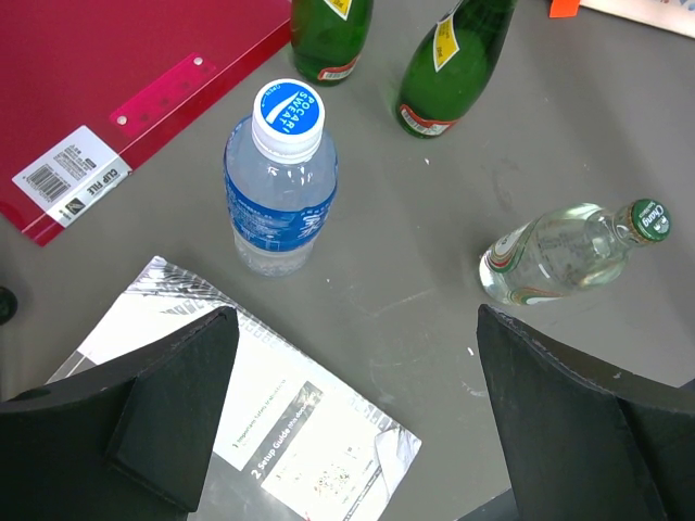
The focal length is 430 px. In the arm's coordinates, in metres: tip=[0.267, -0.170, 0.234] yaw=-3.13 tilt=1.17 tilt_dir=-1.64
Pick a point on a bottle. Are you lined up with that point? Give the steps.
Bottle: pixel (280, 157)
Where the gripper would land if lowered straight down: (308, 355)
Error right in the picture ≈ -0.029 m
Error up in the picture ≈ 0.071 m
Picture right, in the arm's axes = (cos(yaw), sin(yaw)) = (cos(-3.13), sin(-3.13)) = (-1.000, -0.012)
Picture up, in the arm's axes = (-sin(yaw), cos(yaw)) = (0.012, -1.000)
Move = error right × picture right + error up × picture up = -0.029 × (-1.000, -0.012) + 0.071 × (0.012, -1.000) = (0.030, -0.071) m
Goal = tip + move = (0.267, -0.170) + (0.030, -0.071) = (0.297, -0.241) m
Distance to move = √(0.030² + (-0.071)²) = 0.077 m
Lined up (within 0.02 m)? 0.077 ≥ 0.02, so no
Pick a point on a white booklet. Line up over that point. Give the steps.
White booklet: pixel (305, 449)
Where the gripper would land if lowered straight down: (308, 355)
Error right in the picture ≈ 0.001 m
Error up in the picture ≈ -0.071 m
Picture right, in the arm's axes = (cos(yaw), sin(yaw)) = (cos(-3.13), sin(-3.13)) = (-1.000, -0.012)
Picture up, in the arm's axes = (-sin(yaw), cos(yaw)) = (0.012, -1.000)
Move = error right × picture right + error up × picture up = 0.001 × (-1.000, -0.012) + (-0.071) × (0.012, -1.000) = (-0.002, 0.071) m
Goal = tip + move = (0.267, -0.170) + (-0.002, 0.071) = (0.265, -0.099) m
Distance to move = √((-0.002)² + 0.071²) = 0.071 m
Lined up before the move (within 0.02 m)? 0.071 ≥ 0.02, so no
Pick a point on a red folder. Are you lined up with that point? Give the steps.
Red folder: pixel (106, 78)
Where the gripper would land if lowered straight down: (308, 355)
Error right in the picture ≈ -0.184 m
Error up in the picture ≈ 0.230 m
Picture right, in the arm's axes = (cos(yaw), sin(yaw)) = (cos(-3.13), sin(-3.13)) = (-1.000, -0.012)
Picture up, in the arm's axes = (-sin(yaw), cos(yaw)) = (0.012, -1.000)
Move = error right × picture right + error up × picture up = -0.184 × (-1.000, -0.012) + 0.230 × (0.012, -1.000) = (0.187, -0.228) m
Goal = tip + move = (0.267, -0.170) + (0.187, -0.228) = (0.454, -0.398) m
Distance to move = √(0.187² + (-0.228)²) = 0.295 m
Lined up (within 0.02 m)? 0.295 ≥ 0.02, so no
